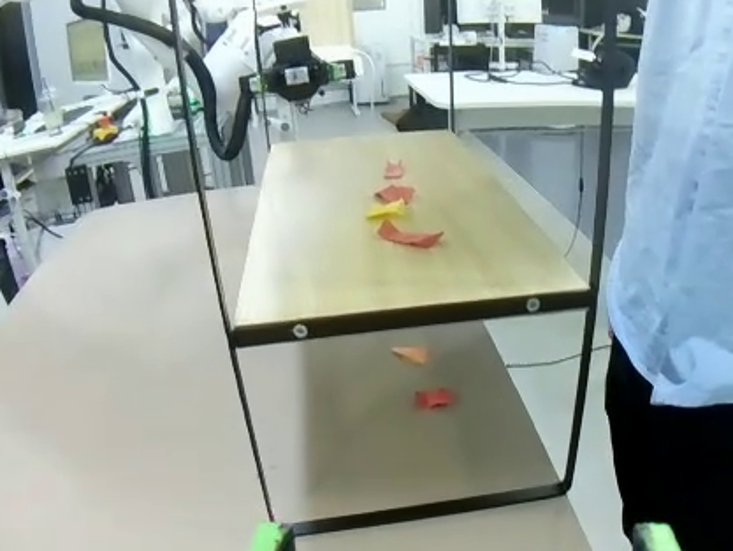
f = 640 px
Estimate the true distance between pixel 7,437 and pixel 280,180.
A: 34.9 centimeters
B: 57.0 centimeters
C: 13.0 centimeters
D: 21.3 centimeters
A
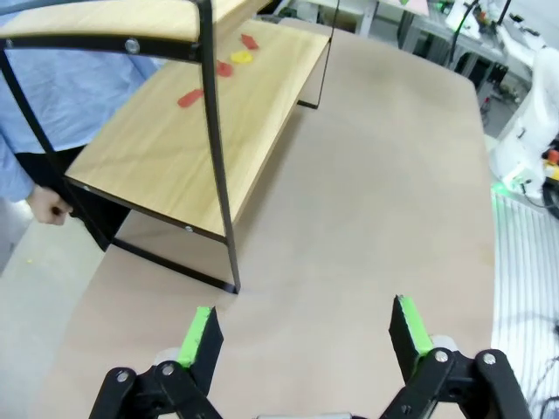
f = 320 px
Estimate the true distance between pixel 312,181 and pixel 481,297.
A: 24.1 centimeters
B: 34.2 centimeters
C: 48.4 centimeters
B
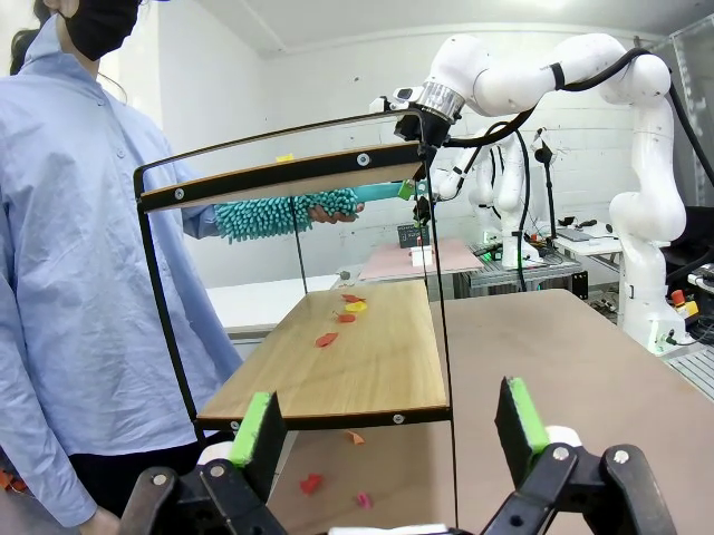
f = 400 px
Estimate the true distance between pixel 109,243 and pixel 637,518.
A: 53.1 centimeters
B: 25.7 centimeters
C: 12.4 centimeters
A
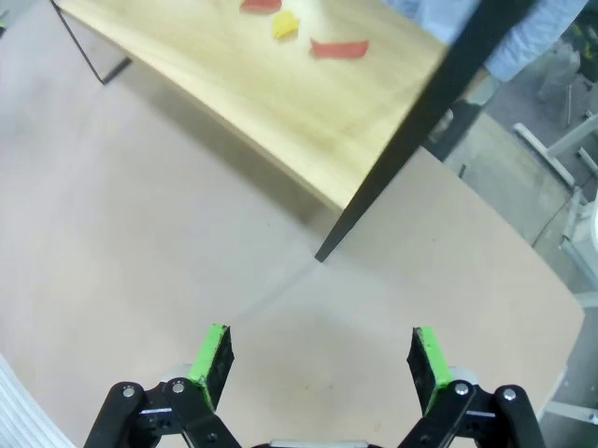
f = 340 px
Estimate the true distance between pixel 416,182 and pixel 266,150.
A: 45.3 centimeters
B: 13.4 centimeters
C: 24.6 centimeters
C
